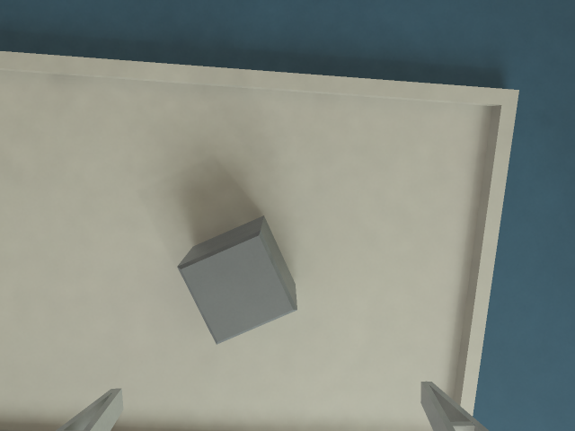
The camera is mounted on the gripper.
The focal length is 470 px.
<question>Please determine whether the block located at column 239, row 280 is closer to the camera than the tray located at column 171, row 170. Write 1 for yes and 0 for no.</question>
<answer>1</answer>
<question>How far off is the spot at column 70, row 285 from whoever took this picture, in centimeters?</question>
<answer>24.2</answer>
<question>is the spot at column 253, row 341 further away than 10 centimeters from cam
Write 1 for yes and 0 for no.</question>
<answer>1</answer>
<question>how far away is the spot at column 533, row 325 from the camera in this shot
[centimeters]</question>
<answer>25.2</answer>
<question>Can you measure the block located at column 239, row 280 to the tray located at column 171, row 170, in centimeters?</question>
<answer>6.9</answer>
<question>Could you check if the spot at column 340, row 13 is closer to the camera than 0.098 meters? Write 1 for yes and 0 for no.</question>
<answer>0</answer>
